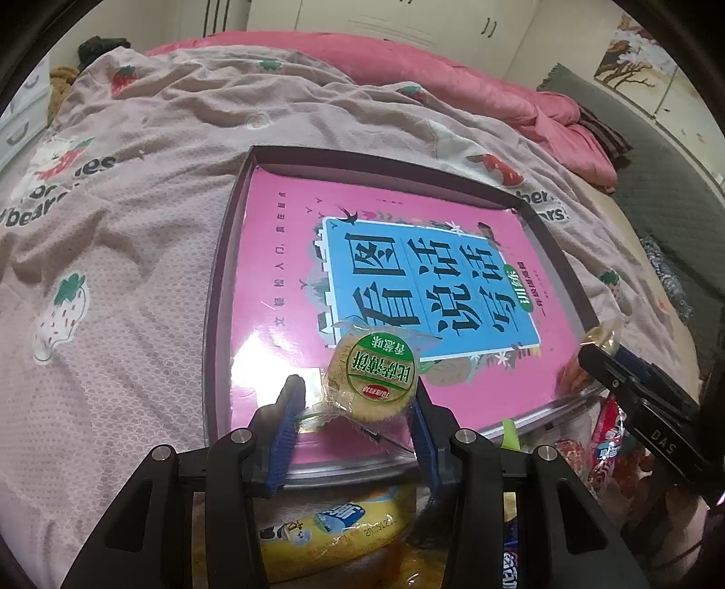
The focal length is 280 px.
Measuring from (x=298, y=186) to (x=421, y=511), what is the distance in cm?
23.7

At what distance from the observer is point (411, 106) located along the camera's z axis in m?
0.366

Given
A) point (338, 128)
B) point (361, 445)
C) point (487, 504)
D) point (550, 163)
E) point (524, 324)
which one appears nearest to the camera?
point (487, 504)

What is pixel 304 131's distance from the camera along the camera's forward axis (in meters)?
0.260

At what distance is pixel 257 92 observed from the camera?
26.7cm

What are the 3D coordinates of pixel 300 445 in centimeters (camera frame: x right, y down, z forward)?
(-2.6, 6.2, 11.6)

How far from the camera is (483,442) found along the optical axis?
0.071 metres

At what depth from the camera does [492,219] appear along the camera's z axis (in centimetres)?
26.4

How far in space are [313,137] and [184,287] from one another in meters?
0.216

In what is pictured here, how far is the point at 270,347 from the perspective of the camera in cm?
13.8

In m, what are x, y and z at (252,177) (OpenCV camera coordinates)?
(-0.081, -0.104, 0.190)

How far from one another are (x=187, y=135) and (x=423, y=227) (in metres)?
0.255

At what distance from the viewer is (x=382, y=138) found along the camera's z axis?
0.295m

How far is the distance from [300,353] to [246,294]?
0.046 meters

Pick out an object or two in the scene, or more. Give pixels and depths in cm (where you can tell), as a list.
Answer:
- yellow bar (326, 530): 8.3 cm
- round cracker pack (373, 379): 10.2 cm
- blanket (113, 254)

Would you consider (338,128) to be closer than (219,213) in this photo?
No

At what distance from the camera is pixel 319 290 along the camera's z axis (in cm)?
16.5

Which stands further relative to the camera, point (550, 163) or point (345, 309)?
point (550, 163)
